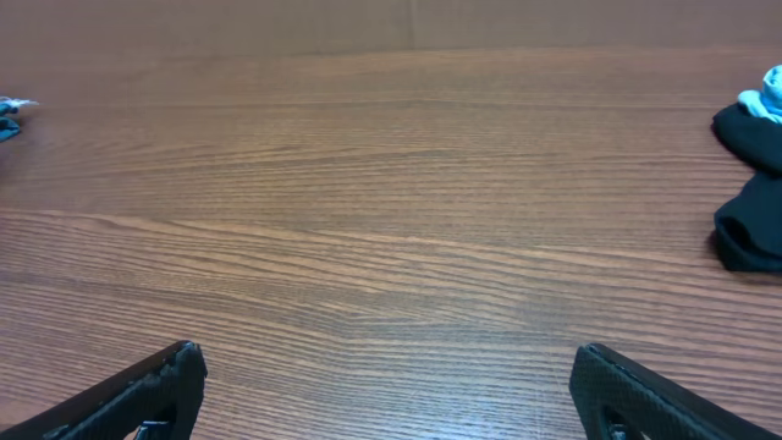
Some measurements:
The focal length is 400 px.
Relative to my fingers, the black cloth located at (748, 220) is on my right.
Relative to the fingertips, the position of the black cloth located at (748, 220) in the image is higher.
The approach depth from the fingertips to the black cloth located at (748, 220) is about 16.5 cm.
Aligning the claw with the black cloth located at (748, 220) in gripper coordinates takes 23.7 cm to the right and 3.8 cm down.
